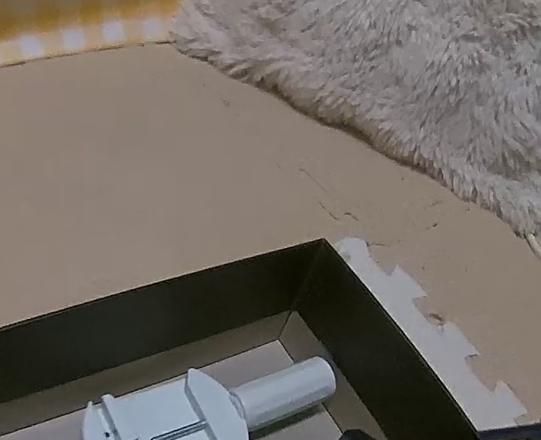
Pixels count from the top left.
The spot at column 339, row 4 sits 400 mm from the camera.
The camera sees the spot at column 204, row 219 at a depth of 328 mm.
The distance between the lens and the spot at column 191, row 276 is 200 mm.
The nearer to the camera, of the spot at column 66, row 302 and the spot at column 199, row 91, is the spot at column 66, row 302.
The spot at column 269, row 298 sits 239 mm from the camera.
